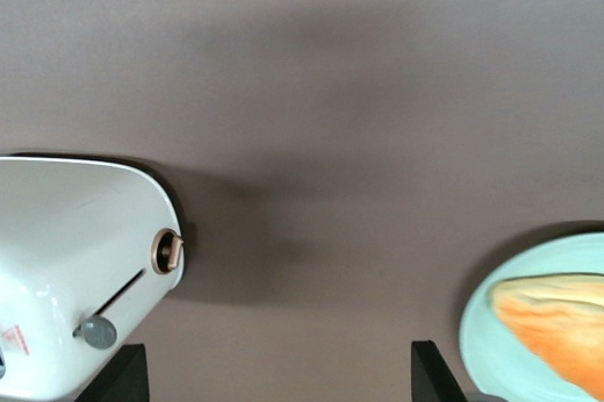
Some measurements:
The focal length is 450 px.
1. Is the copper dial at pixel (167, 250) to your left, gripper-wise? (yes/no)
yes
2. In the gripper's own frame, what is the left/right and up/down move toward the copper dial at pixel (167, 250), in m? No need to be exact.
Shift 0.11 m to the left and 0.03 m down.
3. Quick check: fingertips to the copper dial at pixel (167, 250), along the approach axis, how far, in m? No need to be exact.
0.22 m in the pointing direction.
